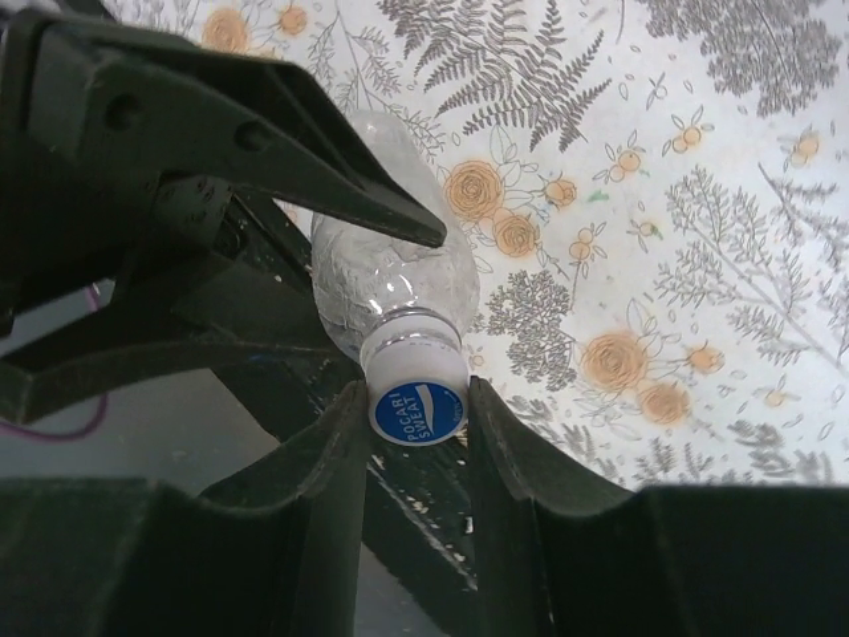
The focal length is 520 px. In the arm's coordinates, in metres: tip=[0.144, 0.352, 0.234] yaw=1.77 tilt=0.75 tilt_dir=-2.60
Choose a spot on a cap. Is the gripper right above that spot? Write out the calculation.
Cap: pixel (417, 372)
Going straight down, the gripper lands at: (420, 391)
Offset right in the image ≈ 0.003 m
Offset up in the image ≈ 0.008 m
Image right, in the arm's axes = (cos(yaw), sin(yaw)) = (cos(1.77), sin(1.77)) = (-0.198, 0.980)
Image up, in the arm's axes = (-sin(yaw), cos(yaw)) = (-0.980, -0.198)
Move = offset right × image right + offset up × image up = 0.003 × (-0.198, 0.980) + 0.008 × (-0.980, -0.198) = (-0.008, 0.001) m
Target = tip + move = (0.144, 0.352) + (-0.008, 0.001) = (0.136, 0.353) m
Distance to move = √((-0.008)² + 0.001²) = 0.008 m
Lined up (within 0.02 m)? 0.008 < 0.02, so yes
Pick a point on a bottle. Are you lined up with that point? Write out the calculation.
Bottle: pixel (395, 301)
Going straight down, the gripper lands at: (420, 391)
Offset right in the image ≈ -0.014 m
Offset up in the image ≈ 0.023 m
Image right, in the arm's axes = (cos(yaw), sin(yaw)) = (cos(1.77), sin(1.77)) = (-0.198, 0.980)
Image up, in the arm's axes = (-sin(yaw), cos(yaw)) = (-0.980, -0.198)
Move = offset right × image right + offset up × image up = -0.014 × (-0.198, 0.980) + 0.023 × (-0.980, -0.198) = (-0.020, -0.018) m
Target = tip + move = (0.144, 0.352) + (-0.020, -0.018) = (0.124, 0.334) m
Distance to move = √((-0.020)² + (-0.018)²) = 0.027 m
Lined up (within 0.02 m)? 0.027 ≥ 0.02, so no
